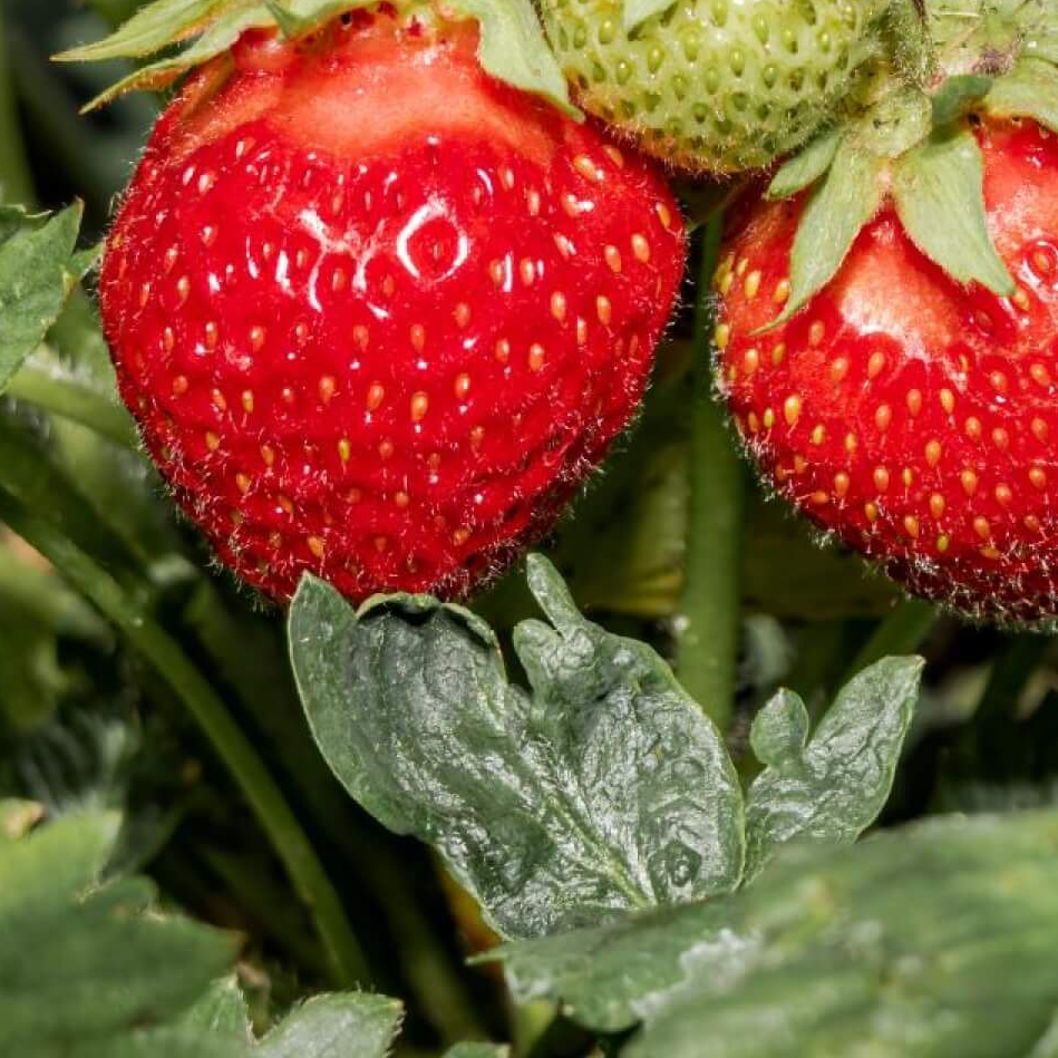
How wide is the partially ripened strawberry near (x=380, y=303) from the gripper's point of view? (in mm) Number only.
35
What's the depth to the green leaf near (x=522, y=757)? (in mm) Number only.
254
Tell me the distance between the camera and the green calyx near (x=984, y=78). (in mm) Number only.
252
